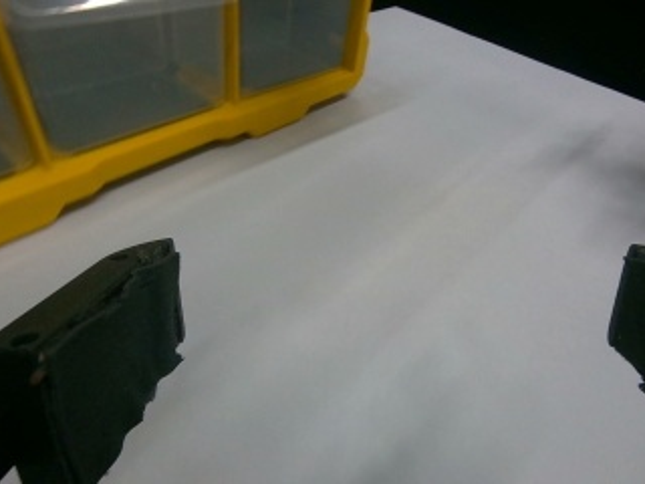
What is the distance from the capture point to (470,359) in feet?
0.664

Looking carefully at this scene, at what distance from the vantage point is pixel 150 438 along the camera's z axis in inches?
6.42

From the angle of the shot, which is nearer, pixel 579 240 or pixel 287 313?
pixel 287 313

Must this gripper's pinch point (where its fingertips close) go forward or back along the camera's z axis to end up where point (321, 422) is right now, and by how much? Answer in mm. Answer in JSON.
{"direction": "forward", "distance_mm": 61}

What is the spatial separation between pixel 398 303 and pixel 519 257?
9.2cm

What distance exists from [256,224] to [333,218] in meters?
0.046

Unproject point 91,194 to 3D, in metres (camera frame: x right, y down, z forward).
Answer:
(-0.129, -0.027, 0.255)

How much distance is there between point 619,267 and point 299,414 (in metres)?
0.223

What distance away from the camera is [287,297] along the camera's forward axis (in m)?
0.218

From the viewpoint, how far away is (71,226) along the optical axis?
0.235 m

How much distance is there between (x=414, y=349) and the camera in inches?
8.01

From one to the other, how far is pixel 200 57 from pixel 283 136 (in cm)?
8.2

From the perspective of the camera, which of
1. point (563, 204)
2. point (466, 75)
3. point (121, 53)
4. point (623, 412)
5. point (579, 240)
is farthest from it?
point (466, 75)

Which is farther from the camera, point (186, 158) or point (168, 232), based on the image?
point (186, 158)

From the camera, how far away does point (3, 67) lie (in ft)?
0.632

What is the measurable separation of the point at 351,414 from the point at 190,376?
0.067m

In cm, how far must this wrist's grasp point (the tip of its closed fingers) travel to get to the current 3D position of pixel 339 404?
9.0

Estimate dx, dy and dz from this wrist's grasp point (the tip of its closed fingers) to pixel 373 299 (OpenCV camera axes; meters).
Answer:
(0.008, 0.022, 0.110)

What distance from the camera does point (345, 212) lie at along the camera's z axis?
0.271m

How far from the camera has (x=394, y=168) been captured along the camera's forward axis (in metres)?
0.315

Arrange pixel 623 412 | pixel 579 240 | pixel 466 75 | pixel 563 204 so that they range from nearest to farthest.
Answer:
pixel 623 412
pixel 579 240
pixel 563 204
pixel 466 75

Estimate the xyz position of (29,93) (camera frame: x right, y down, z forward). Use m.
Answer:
(-0.132, -0.067, 0.206)

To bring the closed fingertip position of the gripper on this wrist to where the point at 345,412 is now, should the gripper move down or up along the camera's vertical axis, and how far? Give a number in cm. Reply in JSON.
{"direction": "down", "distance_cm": 6.2}

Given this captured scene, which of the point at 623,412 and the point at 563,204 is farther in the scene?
the point at 563,204

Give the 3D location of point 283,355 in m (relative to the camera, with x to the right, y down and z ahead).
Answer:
(-0.017, 0.050, 0.194)

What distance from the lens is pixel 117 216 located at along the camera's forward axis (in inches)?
9.63

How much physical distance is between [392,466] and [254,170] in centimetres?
19.7
